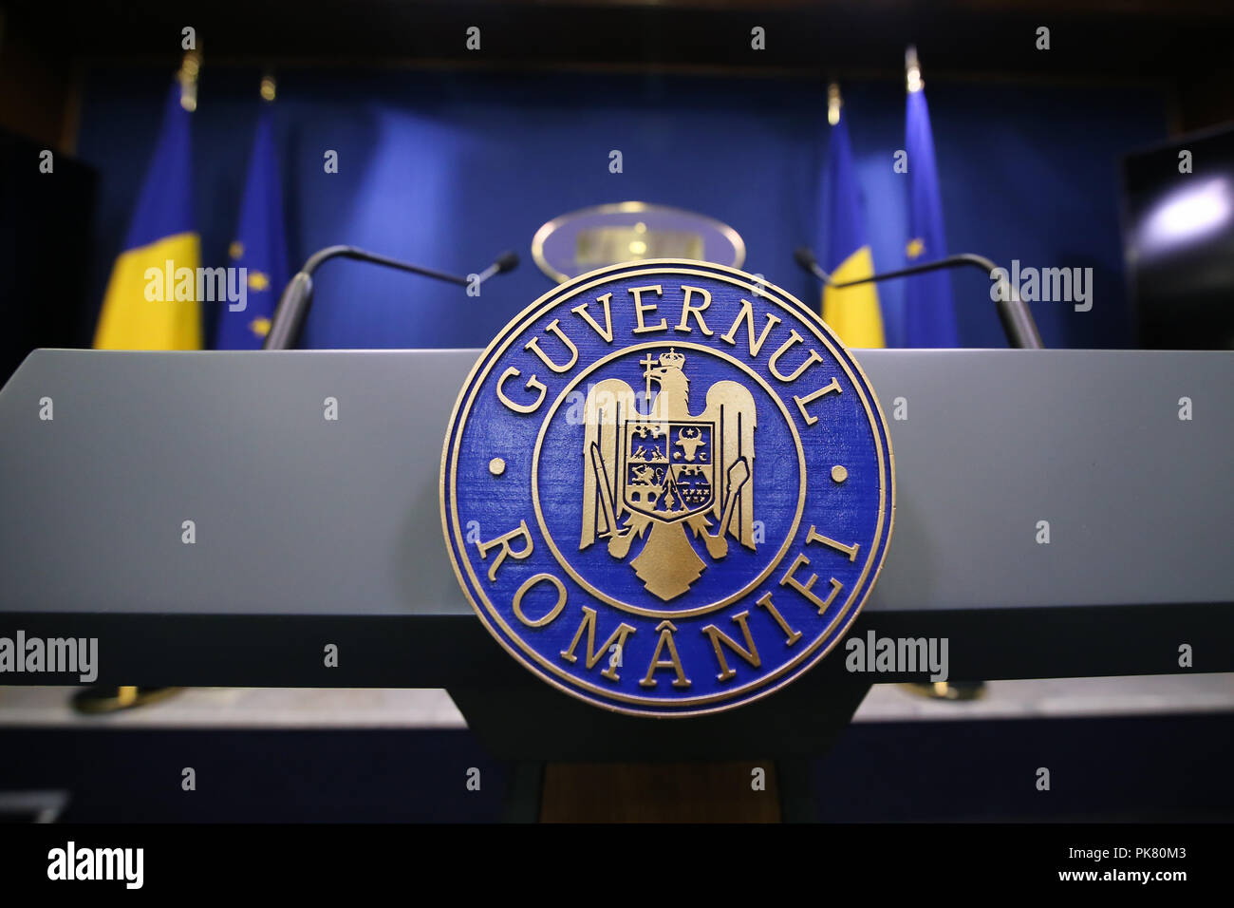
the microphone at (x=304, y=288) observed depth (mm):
716
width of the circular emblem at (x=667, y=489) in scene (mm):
321
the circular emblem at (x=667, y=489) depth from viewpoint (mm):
506
